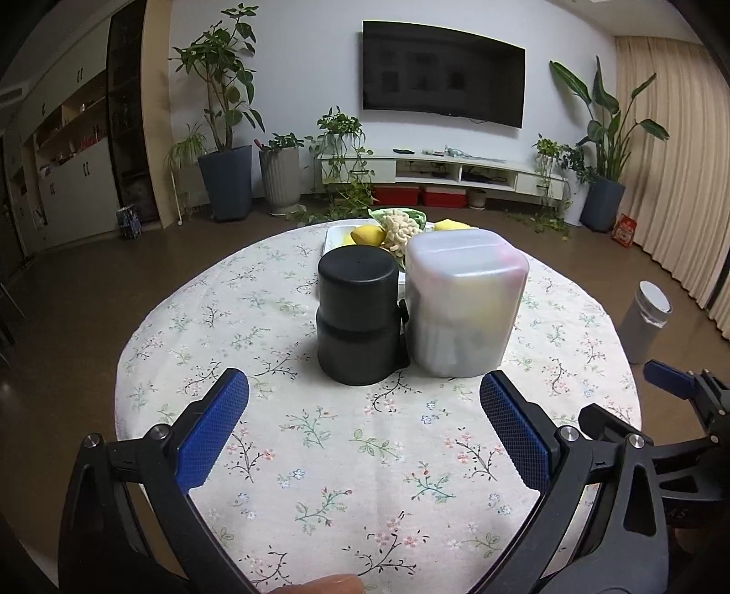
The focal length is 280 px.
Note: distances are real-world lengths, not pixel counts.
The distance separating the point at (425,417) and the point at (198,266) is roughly 153.6 centimetres.
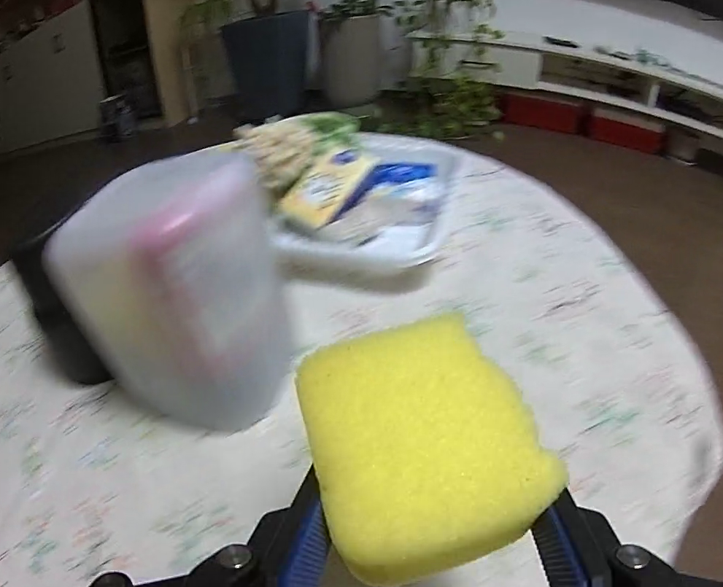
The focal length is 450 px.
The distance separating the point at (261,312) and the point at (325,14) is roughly 183.2 centimetres.
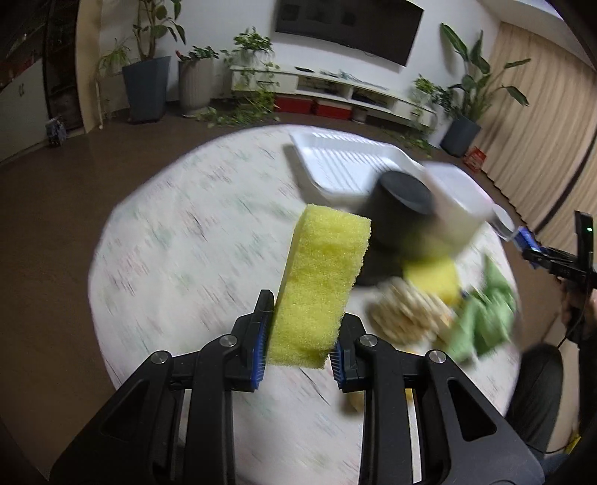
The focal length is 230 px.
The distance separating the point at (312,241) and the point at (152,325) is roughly 17.7 centimetres.
